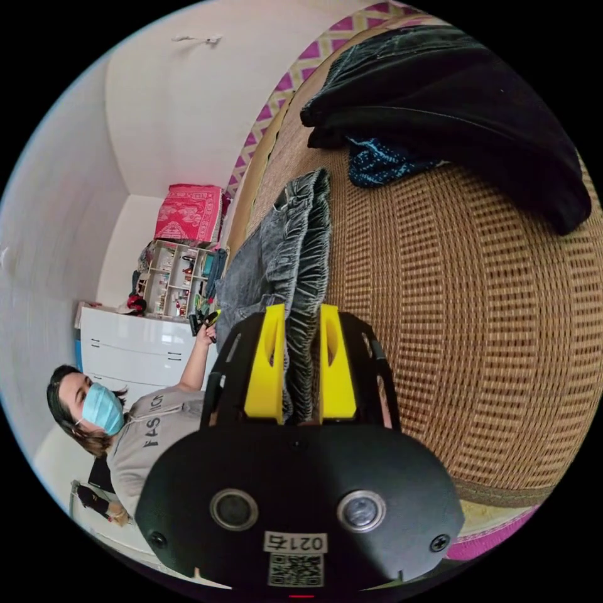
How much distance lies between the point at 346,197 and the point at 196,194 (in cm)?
362.0

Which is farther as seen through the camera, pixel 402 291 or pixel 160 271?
pixel 160 271

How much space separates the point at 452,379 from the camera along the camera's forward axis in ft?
0.46

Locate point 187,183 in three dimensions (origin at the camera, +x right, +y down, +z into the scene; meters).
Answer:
(-2.204, -2.336, 2.475)

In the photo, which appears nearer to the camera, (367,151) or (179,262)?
(367,151)

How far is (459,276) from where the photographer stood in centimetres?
14.8

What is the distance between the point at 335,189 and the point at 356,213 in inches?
4.28

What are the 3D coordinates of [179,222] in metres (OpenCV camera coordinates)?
(-2.252, -1.536, 2.559)

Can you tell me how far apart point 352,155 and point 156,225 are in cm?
374.0

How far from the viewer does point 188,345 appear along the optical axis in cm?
249.9

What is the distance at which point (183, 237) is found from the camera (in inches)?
103.39

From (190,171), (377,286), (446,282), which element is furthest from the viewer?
(190,171)

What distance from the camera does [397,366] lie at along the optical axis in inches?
7.88

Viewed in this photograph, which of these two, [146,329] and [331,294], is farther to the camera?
[146,329]

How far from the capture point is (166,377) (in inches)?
91.58

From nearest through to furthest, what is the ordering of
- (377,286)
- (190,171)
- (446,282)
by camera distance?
(446,282), (377,286), (190,171)

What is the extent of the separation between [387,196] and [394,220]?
0.164 ft

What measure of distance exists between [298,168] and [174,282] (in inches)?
137.70

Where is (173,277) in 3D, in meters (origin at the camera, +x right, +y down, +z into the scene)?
(-2.543, -0.565, 2.929)

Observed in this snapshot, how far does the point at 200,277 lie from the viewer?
309.0 centimetres

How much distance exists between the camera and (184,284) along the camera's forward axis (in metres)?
2.98

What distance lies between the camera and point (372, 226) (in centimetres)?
25.8

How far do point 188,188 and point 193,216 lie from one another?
0.65 metres
